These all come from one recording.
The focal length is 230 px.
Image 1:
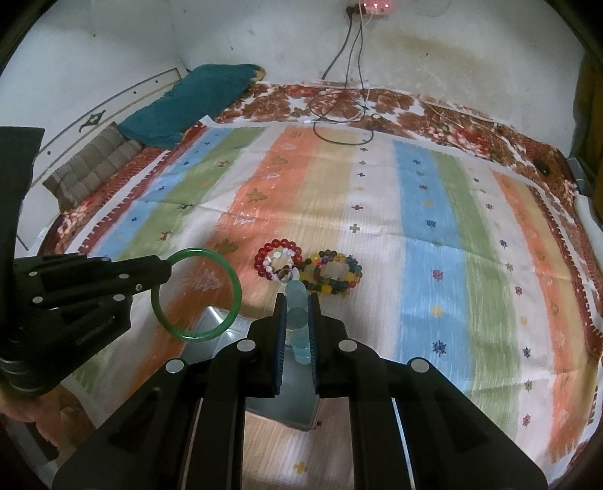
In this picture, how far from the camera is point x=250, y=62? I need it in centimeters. 81.6 cm
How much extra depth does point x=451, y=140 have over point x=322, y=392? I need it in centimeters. 54.7 cm
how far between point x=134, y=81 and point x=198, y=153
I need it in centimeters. 68.2 cm
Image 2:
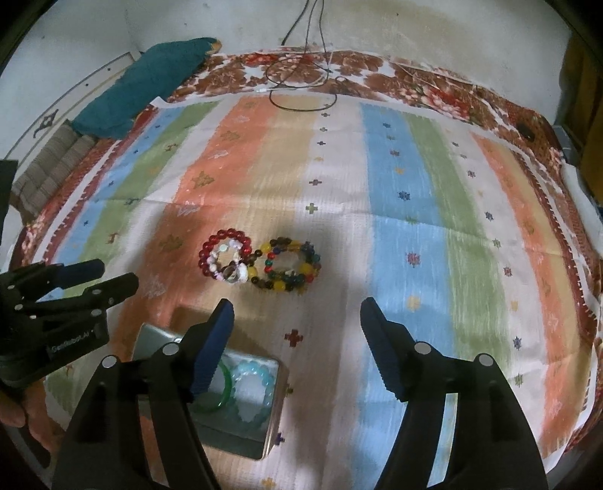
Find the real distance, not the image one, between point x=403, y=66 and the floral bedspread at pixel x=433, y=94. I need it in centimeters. 16.4 cm
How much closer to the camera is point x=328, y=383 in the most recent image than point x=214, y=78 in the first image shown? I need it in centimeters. 53.2 cm
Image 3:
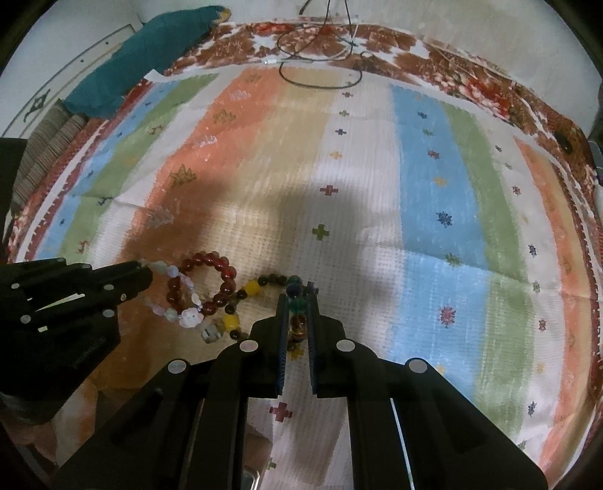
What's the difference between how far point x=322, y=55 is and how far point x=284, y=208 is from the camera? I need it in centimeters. 18.9 cm
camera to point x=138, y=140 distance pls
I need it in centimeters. 31.9 cm
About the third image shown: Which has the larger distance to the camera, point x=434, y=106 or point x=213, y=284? point x=434, y=106
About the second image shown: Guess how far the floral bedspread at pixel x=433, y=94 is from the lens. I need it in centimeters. 55.3 cm
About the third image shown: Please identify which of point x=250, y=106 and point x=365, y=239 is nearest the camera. point x=365, y=239
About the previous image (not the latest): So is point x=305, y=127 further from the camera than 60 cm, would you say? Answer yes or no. no
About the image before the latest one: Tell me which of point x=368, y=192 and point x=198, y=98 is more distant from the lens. point x=198, y=98
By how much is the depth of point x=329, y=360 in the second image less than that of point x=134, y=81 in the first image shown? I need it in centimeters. 42.7 cm
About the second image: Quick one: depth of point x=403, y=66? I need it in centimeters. 58.8 cm
